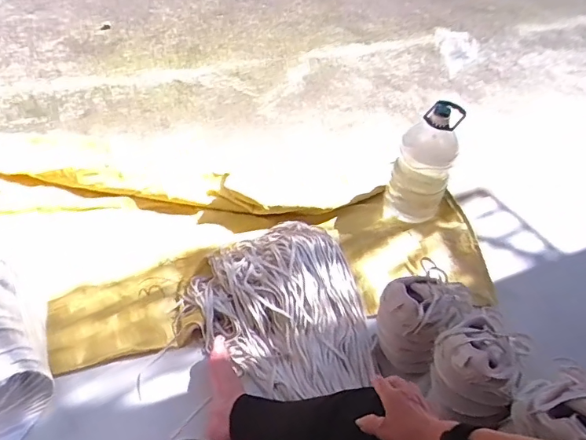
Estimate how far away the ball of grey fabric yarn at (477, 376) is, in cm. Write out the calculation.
Edges: (483, 309), (453, 420)
Physical span ≈ 19.7 cm
Span in the image = √((483 − 453)² + (420 − 309)²) = 115 px
Focal length ≈ 470 px
Distance = focal length × physical span ÷ span in the image = 470 × 19.7 ÷ 115 = 80.5 cm
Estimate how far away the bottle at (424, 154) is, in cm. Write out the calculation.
Edges: (444, 100), (405, 221)
Physical span ≈ 38.1 cm
Span in the image = √((444 − 405)² + (221 − 100)²) = 127 px
Distance = focal length × physical span ÷ span in the image = 470 × 38.1 ÷ 127 = 141.0 cm
